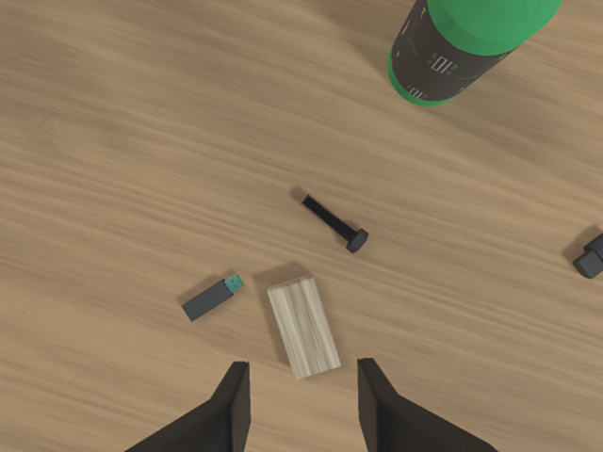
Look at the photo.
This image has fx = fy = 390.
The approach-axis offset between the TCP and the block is 17.0 cm.
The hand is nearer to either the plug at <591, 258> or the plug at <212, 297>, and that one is the plug at <212, 297>.
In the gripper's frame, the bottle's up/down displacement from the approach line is 16.1 cm up.
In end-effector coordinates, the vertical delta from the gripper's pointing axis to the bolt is 5.6 cm up.
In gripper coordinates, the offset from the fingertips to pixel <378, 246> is 6.5 cm right, 3.8 cm up and 19.0 cm forward.
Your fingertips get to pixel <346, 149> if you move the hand 3.8 cm right, 12.0 cm up and 19.1 cm forward.
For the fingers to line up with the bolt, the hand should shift 2.9 cm right.
